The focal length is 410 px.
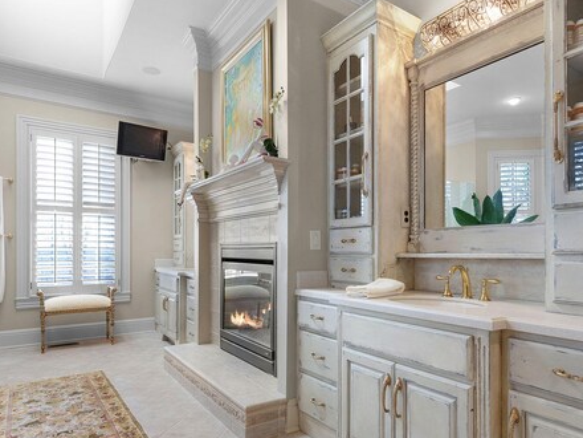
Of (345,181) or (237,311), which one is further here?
(237,311)

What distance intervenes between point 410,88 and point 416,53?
0.22m

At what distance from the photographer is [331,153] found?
2678mm

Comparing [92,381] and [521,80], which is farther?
[92,381]

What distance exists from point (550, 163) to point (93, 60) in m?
4.75

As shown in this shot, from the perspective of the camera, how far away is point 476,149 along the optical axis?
216cm

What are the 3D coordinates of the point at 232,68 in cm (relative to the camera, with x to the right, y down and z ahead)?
(-48, -126, 354)

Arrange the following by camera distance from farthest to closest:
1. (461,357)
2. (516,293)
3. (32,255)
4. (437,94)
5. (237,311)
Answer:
(32,255), (237,311), (437,94), (516,293), (461,357)

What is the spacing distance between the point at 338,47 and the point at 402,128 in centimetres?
69

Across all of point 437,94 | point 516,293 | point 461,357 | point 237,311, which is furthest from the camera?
point 237,311

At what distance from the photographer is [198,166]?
13.4 ft

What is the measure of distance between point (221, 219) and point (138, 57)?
2.04m

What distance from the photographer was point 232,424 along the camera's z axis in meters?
2.46

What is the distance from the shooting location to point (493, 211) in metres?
2.04

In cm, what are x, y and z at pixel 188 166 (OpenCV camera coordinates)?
(-128, -65, 532)

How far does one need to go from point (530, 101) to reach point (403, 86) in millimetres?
771

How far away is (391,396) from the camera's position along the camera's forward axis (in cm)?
169

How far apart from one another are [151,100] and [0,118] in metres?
1.63

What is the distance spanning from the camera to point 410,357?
1628 mm

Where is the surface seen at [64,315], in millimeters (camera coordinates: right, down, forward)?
(-2616, 1128, 4954)

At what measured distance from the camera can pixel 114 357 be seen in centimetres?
426

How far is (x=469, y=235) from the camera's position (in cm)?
213

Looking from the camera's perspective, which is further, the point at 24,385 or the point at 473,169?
the point at 24,385
